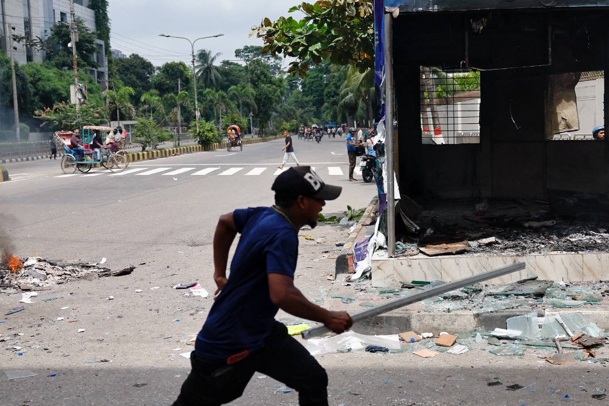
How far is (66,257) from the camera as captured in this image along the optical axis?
880 centimetres

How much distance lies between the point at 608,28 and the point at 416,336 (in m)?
5.66

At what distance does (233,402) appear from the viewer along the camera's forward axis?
13.1 feet

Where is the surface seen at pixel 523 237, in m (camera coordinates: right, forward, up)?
(2.37, 7.15, -0.38)

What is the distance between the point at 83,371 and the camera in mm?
4682

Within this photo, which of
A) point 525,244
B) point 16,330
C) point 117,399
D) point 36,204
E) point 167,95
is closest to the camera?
point 117,399

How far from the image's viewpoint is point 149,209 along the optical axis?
13.4m

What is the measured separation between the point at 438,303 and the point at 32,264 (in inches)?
189

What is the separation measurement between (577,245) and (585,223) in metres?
1.36

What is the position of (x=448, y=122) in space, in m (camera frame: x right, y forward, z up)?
(2.29, 10.55, 1.28)

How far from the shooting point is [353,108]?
59077 mm

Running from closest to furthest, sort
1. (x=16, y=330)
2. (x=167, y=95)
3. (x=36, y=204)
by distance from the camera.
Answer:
(x=16, y=330)
(x=36, y=204)
(x=167, y=95)

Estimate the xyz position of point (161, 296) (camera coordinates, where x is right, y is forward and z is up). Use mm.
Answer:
(-1395, 6799, -914)

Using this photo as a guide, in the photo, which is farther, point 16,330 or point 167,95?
point 167,95

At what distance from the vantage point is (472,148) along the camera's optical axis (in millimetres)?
10537

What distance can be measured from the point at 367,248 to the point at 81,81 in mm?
59925

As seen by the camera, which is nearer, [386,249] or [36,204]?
[386,249]

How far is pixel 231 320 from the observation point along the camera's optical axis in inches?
106

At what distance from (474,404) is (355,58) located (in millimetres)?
7030

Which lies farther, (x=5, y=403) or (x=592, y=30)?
(x=592, y=30)

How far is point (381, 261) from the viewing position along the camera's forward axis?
20.8 ft

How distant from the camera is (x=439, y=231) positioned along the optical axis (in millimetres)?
7679

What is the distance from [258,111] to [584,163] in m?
69.5
